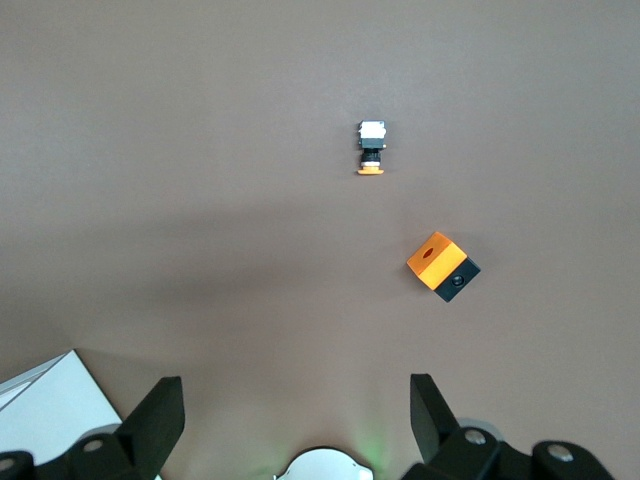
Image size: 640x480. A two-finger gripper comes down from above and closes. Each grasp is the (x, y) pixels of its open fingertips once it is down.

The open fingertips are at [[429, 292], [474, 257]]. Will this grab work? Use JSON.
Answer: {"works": true}

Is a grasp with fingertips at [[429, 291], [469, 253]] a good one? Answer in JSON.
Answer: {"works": true}

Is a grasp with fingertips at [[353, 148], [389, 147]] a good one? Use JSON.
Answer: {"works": true}

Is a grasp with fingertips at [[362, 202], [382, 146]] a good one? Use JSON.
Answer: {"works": false, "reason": "finger_hits_object"}

